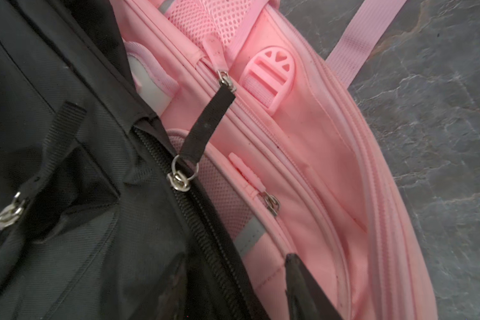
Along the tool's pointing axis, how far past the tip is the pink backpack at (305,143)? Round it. around 6 centimeters
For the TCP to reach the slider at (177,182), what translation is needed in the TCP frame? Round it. 3 centimeters left; 3 centimeters up; 2 centimeters forward
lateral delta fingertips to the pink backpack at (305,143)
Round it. 5 centimeters right
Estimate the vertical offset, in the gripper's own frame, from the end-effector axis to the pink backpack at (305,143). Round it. 3 centimeters up
